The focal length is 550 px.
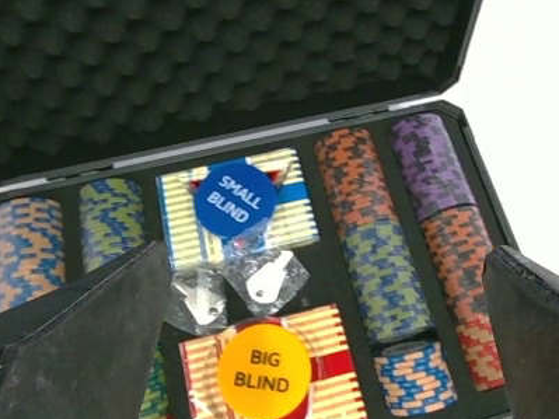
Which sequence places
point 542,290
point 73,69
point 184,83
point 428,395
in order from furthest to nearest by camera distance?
point 184,83
point 73,69
point 428,395
point 542,290

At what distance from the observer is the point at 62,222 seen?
35.6cm

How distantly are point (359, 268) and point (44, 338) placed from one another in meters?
0.246

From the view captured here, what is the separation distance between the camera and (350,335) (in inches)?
12.42

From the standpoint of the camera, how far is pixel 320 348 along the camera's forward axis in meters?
0.306

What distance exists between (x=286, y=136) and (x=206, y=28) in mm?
93

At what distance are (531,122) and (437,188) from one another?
150 millimetres

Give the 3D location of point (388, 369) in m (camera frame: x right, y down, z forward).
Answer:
(0.060, 0.087, 0.299)

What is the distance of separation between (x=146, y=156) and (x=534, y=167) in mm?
287

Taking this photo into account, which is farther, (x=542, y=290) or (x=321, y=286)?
(x=321, y=286)

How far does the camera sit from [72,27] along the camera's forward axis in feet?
0.963

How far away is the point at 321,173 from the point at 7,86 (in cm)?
19.0

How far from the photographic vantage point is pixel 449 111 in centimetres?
37.0

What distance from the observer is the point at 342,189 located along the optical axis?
33.9cm

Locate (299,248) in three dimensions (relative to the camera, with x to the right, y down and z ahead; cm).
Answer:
(1.2, 2.4, 33.7)

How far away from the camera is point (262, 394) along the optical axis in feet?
0.939

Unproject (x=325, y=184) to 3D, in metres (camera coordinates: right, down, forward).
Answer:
(0.030, -0.016, 0.351)

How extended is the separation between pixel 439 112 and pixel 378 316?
15.1 cm

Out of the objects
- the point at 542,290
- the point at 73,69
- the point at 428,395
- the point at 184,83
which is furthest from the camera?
the point at 184,83

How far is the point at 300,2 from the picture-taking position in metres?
0.307

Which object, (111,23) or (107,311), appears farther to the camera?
(111,23)

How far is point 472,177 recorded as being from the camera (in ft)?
1.148

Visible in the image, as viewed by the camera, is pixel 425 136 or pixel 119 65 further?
pixel 425 136
